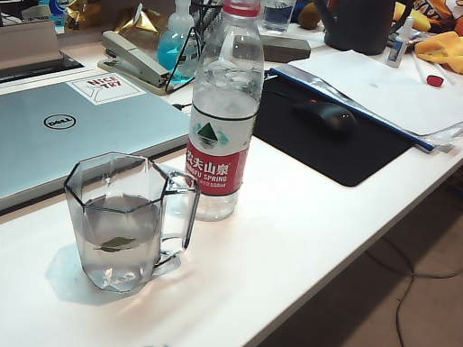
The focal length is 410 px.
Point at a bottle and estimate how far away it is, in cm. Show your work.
Position in the image: (227, 90)
Edge pixels: (193, 97), (257, 110)
Size in pixels = sqrt((257 - 193)^2 + (110 - 97)^2) = 65 px
Real size ≈ 6.1 cm
Distance from the camera = focal length * real size / size in pixels = 410 * 6.1 / 65 = 38.5 cm
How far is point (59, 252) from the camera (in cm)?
39.0
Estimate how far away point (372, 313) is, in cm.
128.4
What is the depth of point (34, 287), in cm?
35.6
